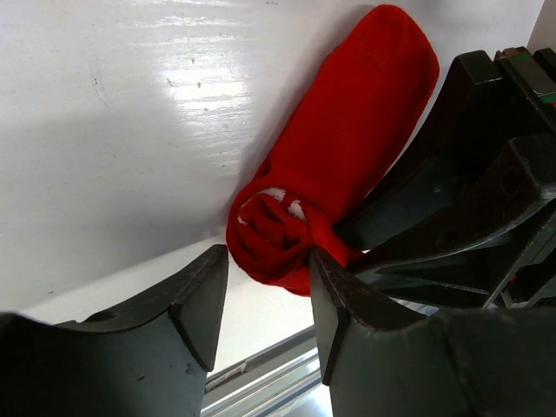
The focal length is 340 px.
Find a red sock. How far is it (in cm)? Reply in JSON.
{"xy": [352, 123], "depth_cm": 15.0}
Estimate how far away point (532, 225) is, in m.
0.115
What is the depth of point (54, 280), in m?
0.127
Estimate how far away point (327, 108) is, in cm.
14.4
